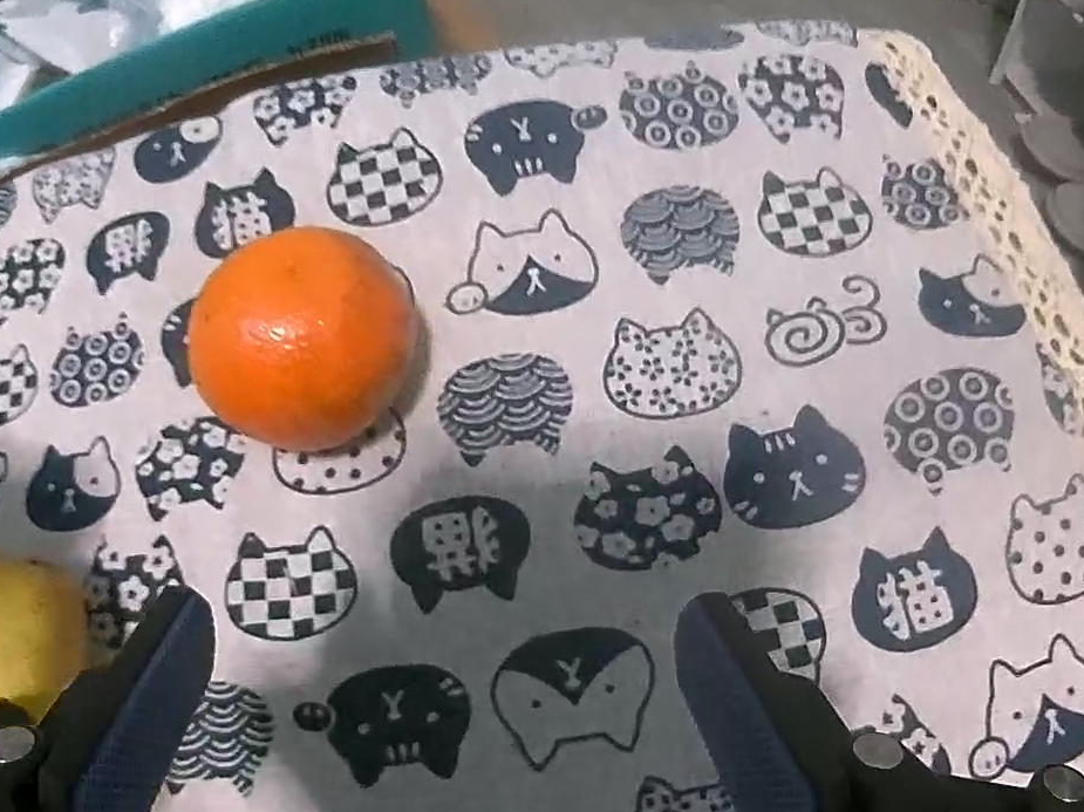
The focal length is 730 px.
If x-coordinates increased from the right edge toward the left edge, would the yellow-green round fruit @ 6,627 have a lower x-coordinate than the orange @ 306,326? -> no
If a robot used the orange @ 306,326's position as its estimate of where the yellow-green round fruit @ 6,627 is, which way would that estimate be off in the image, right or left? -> right
